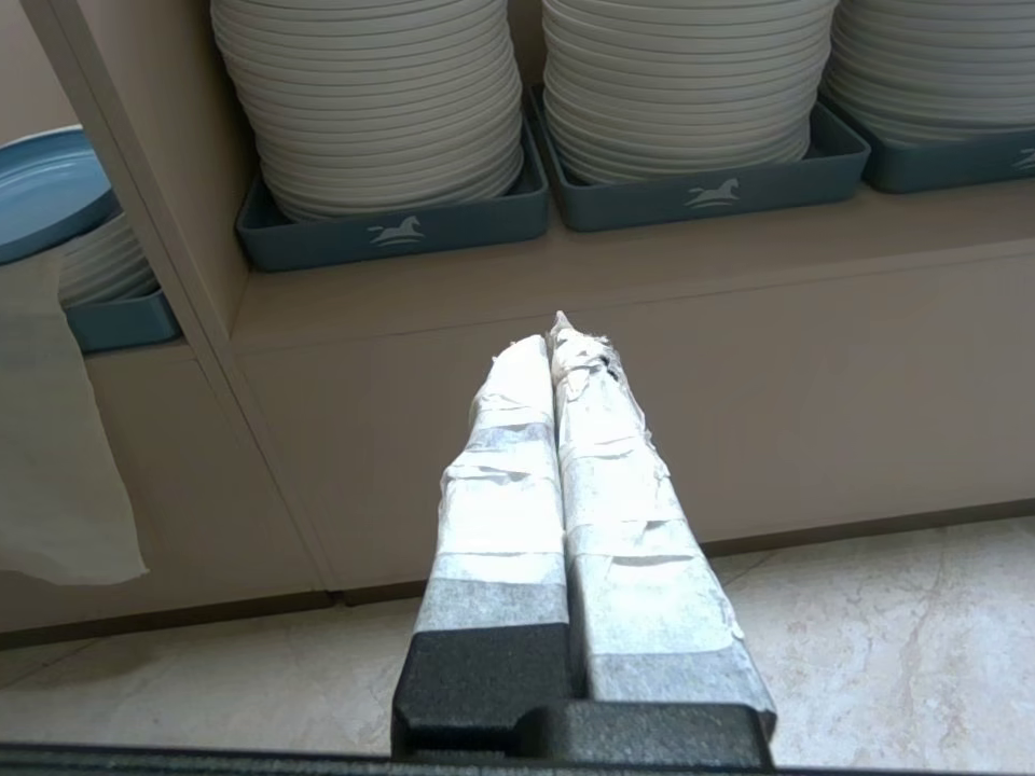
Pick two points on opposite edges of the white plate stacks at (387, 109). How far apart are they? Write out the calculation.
True span ~ 21.9 cm
Endpoints: (244, 109), (520, 109)
Span in pixels = 520 - 244 = 276 px
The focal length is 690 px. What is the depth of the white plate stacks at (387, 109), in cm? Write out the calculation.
Distance from the camera = focal length * true span / span in pixels = 690 * 21.9 / 276 = 54.7 cm
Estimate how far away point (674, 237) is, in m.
0.564
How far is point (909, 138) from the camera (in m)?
0.585
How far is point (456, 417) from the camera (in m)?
0.597
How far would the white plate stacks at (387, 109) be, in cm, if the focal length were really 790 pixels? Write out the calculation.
Distance from the camera = focal length * true span / span in pixels = 790 * 21.9 / 276 = 62.7 cm
